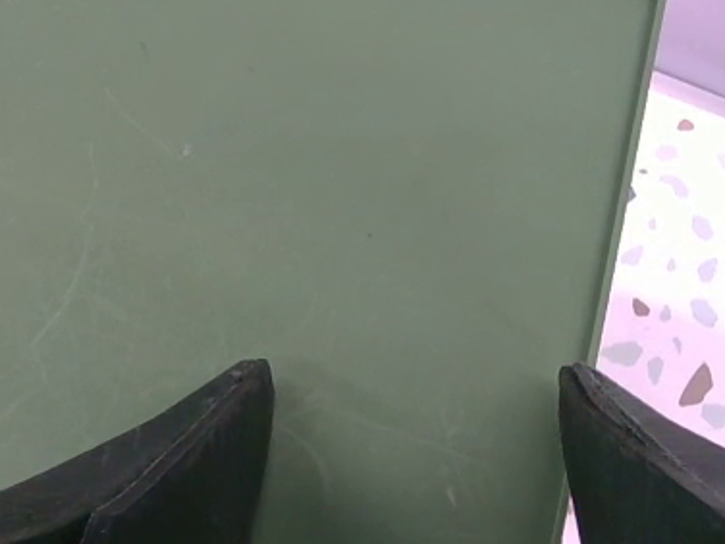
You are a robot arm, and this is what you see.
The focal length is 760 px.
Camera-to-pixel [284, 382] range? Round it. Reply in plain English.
6 inches from the camera.

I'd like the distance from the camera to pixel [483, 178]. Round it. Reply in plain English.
7 inches.

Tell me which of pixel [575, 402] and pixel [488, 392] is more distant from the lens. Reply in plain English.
Pixel [488, 392], it's more distant.

